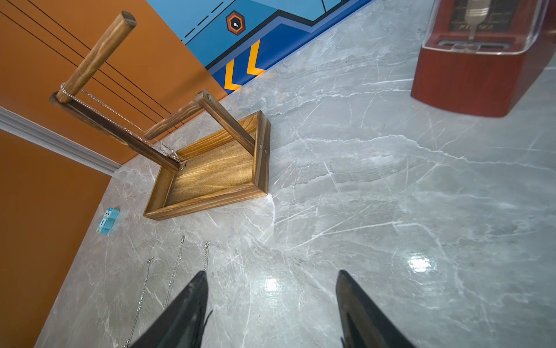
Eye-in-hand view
the brown wooden jewelry display stand at [223, 177] axial distance ahead of gripper:
0.286m.
left/right shift for the brown wooden jewelry display stand at [223, 177]:
Left 0.102m.
